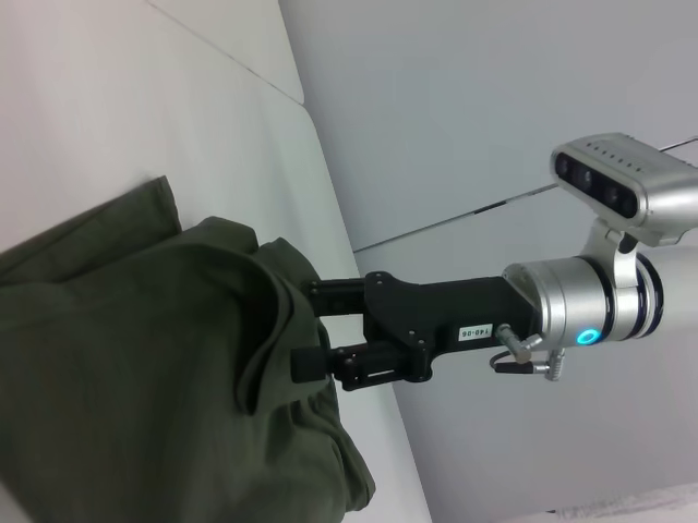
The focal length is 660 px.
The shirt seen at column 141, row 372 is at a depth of 33.3 centimetres.
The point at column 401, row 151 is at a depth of 85.2 centimetres.
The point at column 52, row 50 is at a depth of 38.9 centimetres.
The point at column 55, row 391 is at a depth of 28.6 centimetres.
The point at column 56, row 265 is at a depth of 33.1 centimetres.
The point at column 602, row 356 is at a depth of 78.3 centimetres.
